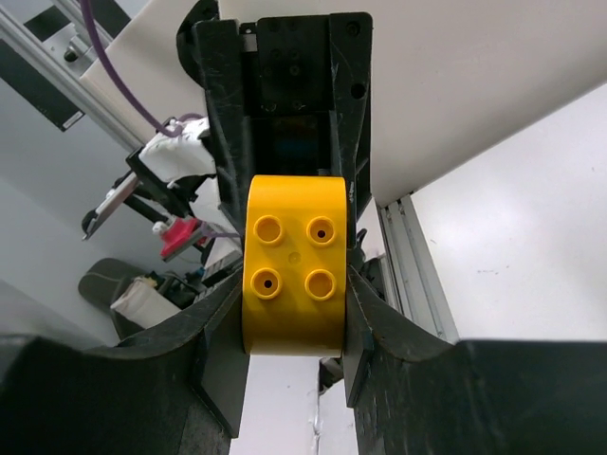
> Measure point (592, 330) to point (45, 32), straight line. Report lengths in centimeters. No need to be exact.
Around 97 centimeters, point to point.
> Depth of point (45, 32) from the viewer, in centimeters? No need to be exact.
Roughly 70 centimeters from the viewpoint.
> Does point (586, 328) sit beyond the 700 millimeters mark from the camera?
no
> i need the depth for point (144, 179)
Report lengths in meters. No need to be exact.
0.51 meters.
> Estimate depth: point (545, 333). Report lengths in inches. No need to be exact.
I'd say 15 inches.
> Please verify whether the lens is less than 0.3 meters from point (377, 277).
no
